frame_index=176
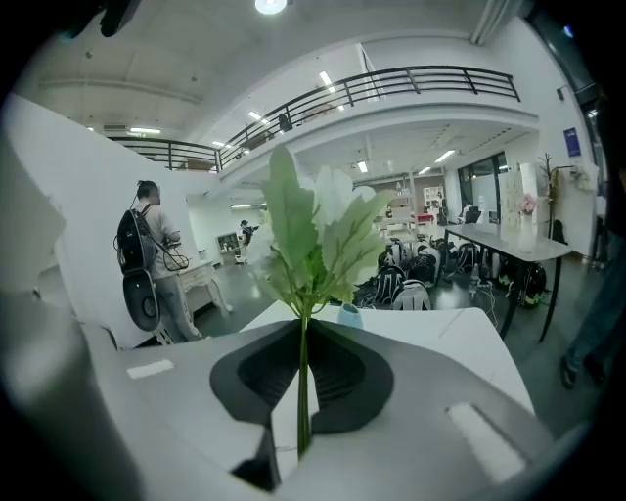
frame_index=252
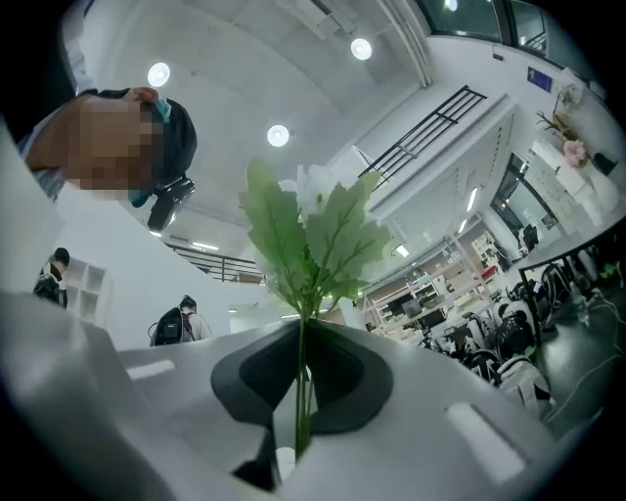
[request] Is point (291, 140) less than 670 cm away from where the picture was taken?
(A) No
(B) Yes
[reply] (B)
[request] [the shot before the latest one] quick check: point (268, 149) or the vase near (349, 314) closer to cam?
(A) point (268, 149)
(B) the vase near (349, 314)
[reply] (B)
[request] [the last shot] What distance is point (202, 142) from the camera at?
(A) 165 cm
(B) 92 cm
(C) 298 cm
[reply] (C)
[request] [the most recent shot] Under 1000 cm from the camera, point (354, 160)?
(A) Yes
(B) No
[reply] (A)
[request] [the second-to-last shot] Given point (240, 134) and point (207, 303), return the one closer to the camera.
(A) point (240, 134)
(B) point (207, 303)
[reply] (B)
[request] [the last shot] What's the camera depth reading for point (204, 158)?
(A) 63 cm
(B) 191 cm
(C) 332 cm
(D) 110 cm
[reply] (C)
